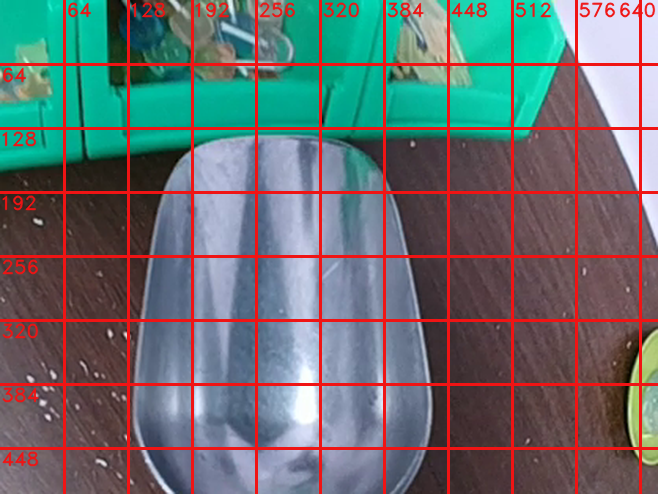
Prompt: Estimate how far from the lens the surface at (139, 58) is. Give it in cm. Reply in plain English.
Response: Measured from the camera, the surface at (139, 58) is 24.8 cm away.

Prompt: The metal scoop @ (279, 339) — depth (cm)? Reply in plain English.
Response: The camera is separated from the metal scoop @ (279, 339) by 9.5 cm.

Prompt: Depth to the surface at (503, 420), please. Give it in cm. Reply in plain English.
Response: In camera coordinates, the surface at (503, 420) has a depth of 40.8 cm.

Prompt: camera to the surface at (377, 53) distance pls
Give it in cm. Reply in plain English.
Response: The distance between the lens and the surface at (377, 53) is 22.7 cm.

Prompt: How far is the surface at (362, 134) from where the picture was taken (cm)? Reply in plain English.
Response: The z-distance from the camera to the surface at (362, 134) is 25.5 cm.

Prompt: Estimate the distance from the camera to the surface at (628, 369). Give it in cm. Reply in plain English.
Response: The surface at (628, 369) appears at a camera distance of 50.7 cm.

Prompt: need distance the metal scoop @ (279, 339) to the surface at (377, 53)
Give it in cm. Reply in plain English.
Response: The distance from the metal scoop @ (279, 339) to the surface at (377, 53) is 17.0 cm.

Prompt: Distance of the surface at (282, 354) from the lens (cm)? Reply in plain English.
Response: The z-distance from the camera to the surface at (282, 354) is 9.4 cm.

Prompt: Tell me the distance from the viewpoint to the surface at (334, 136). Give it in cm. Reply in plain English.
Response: The image puts the surface at (334, 136) at a depth of 25.0 cm.

